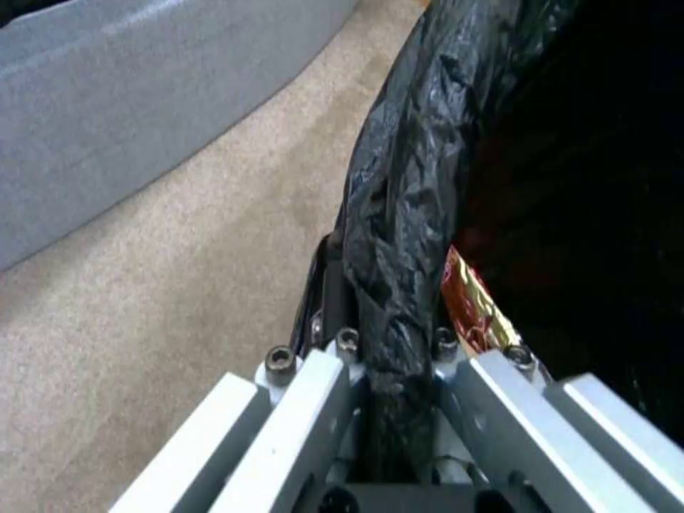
Which of the point at <142, 298> or the point at <326, 133> is the shorter distance from the camera? -> point at <142, 298>
Compute the norm of the vector from the point at <142, 298> to the point at <249, 352>. Measure in cm. Roughly is fine. Leave out the unit. -> 14
Judging from the image, how far is the point at <31, 39> from the point at <326, 133>? Measure in cm. Roughly is fine. Leave out the unit. -> 38
How far is the point at <249, 352> from where the picture was taken? Measure in cm. Roughly is fine. Leave out the unit. -> 42
the point at <31, 39> further from lens than the point at <73, 270> -> No
For this image, determine the depth of the point at <152, 369>. Measure in cm. Roughly is fine. Leave out the unit. -> 40
